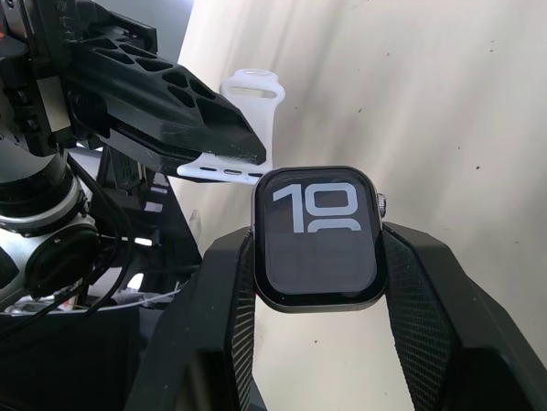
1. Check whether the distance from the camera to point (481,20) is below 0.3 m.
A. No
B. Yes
B
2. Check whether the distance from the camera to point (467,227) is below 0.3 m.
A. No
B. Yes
B
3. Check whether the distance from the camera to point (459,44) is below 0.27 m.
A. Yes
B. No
A
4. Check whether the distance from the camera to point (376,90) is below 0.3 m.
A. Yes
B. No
A
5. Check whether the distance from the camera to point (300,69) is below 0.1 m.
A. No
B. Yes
A
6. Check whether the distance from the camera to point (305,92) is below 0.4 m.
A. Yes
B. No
A
